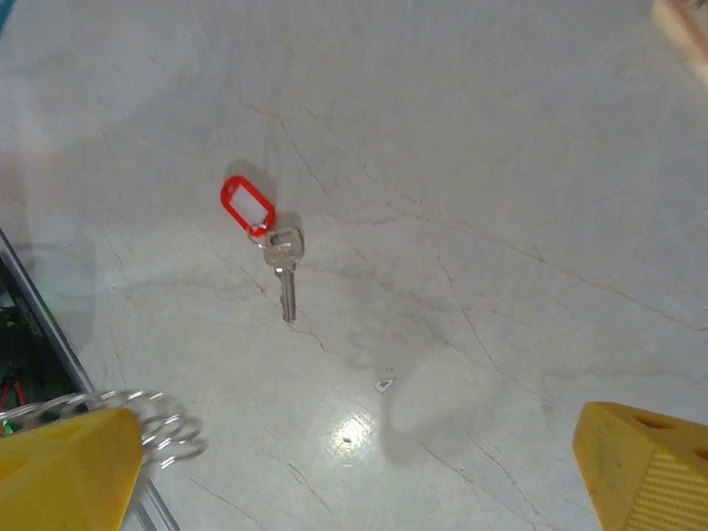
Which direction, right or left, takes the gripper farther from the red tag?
right
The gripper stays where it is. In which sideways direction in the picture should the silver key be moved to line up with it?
right
